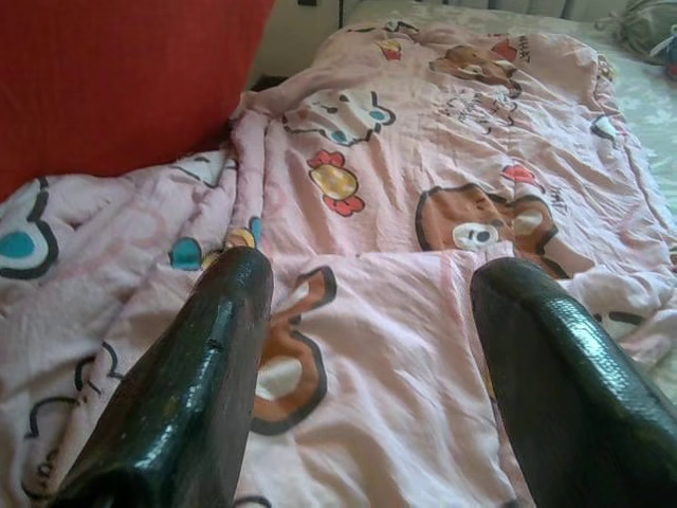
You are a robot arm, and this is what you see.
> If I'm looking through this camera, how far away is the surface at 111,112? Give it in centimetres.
42.4 centimetres
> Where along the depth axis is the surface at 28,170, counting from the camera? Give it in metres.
0.372 metres
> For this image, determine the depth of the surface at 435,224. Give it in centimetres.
54.5 centimetres
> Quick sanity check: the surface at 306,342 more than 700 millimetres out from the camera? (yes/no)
no
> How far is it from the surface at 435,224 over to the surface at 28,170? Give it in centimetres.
43.2 centimetres
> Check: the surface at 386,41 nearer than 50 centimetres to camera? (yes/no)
no
